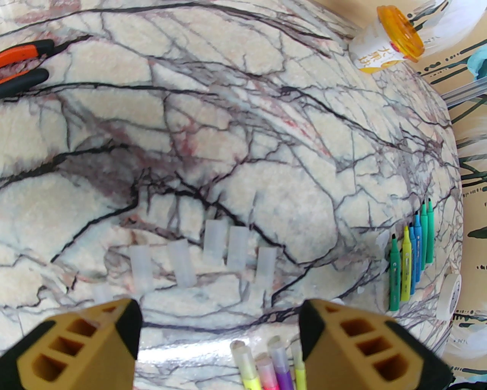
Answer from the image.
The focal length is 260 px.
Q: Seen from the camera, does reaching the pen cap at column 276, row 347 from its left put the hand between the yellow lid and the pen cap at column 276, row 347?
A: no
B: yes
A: A
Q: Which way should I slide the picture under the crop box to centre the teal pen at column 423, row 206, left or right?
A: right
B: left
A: B
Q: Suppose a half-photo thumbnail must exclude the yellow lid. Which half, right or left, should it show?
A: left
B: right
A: A
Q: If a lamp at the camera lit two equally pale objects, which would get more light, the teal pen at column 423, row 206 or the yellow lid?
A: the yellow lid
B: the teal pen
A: A
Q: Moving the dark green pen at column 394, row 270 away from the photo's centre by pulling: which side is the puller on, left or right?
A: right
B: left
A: A
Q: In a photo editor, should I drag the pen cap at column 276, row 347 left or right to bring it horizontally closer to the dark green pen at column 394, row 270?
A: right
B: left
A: A
